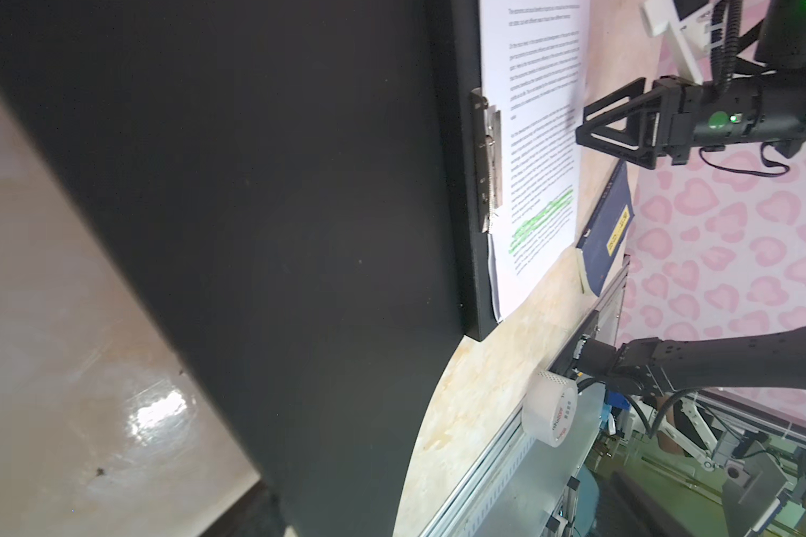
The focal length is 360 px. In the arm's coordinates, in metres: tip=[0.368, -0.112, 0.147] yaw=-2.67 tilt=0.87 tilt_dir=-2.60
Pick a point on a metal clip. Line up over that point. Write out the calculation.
Metal clip: pixel (486, 114)
Spot straight below the gripper: (222, 320)
Offset right in the image ≈ 0.175 m
Offset up in the image ≈ 0.087 m
Image right, in the arm's axes = (cos(yaw), sin(yaw)) = (cos(-2.67), sin(-2.67)) = (-0.891, -0.454)
Image up, in the arm's axes = (-sin(yaw), cos(yaw)) = (0.454, -0.891)
Move = offset right · image right + offset up · image up = 0.175 · (-0.891, -0.454) + 0.087 · (0.454, -0.891) = (-0.116, -0.157) m
Goal = tip + move = (0.368, -0.112) + (-0.116, -0.157) = (0.252, -0.269) m
Length of the move = √((-0.116)² + (-0.157)²) = 0.195 m
Lined up before the move (within 0.02 m)? 0.195 ≥ 0.02, so no
